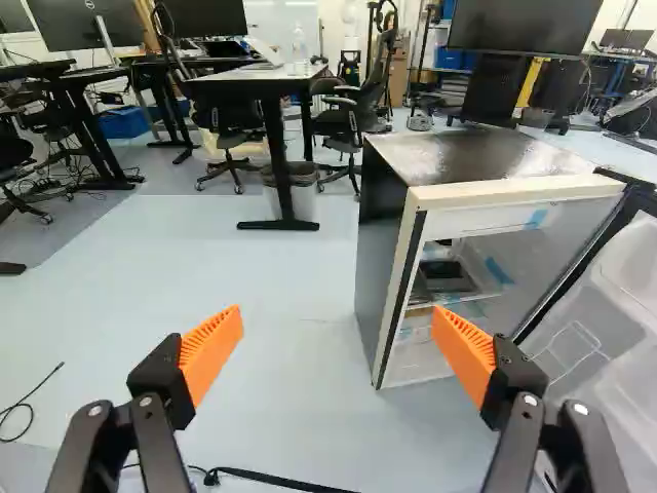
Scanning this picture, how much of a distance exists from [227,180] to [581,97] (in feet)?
16.34

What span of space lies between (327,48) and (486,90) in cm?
269.7

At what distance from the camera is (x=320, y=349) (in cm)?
105.6

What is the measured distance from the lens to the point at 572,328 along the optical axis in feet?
1.80

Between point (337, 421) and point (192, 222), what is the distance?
66.21 inches

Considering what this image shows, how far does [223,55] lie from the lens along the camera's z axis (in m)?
1.90

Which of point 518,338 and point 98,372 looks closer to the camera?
point 518,338

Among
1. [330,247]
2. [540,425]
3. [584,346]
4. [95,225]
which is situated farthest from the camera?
[95,225]

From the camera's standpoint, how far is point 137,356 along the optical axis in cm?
103.8

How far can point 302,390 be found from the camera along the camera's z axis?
3.054 feet

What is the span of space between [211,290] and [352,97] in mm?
1491

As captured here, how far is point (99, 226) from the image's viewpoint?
1819mm

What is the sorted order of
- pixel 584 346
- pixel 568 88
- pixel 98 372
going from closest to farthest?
pixel 584 346, pixel 98 372, pixel 568 88

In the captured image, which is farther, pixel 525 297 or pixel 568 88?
pixel 568 88

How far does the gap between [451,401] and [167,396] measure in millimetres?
1042

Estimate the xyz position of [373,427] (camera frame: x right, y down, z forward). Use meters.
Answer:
(0.119, 0.590, 0.838)

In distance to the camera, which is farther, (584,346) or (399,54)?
(399,54)

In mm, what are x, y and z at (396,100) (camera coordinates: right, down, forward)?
(1138, -3037, 4762)

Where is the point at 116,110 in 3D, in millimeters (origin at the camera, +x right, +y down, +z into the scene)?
(-3366, -2208, 3631)

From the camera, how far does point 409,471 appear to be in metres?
0.75

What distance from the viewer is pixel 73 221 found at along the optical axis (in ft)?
6.18

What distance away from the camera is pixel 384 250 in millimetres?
618

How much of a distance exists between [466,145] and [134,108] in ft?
17.01
